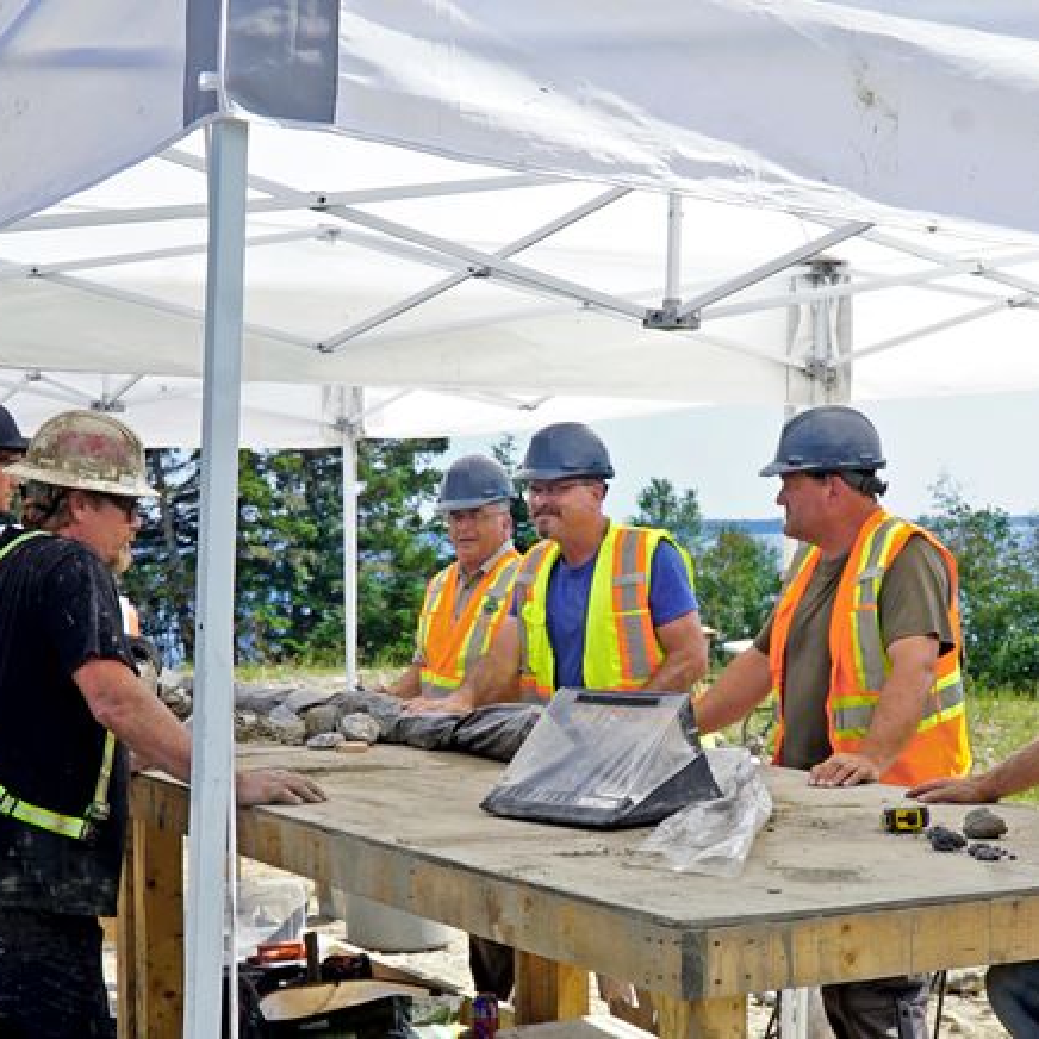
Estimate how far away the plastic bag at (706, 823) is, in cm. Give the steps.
Edges: (757, 757), (675, 872)
Physical span ≈ 24.4 cm
Span in the image = √((757 − 675)² + (872 − 757)²) = 141 px
Focal length ≈ 1930 px
Distance from the camera = focal length × physical span ÷ span in the image = 1930 × 24.4 ÷ 141 = 334.0 cm
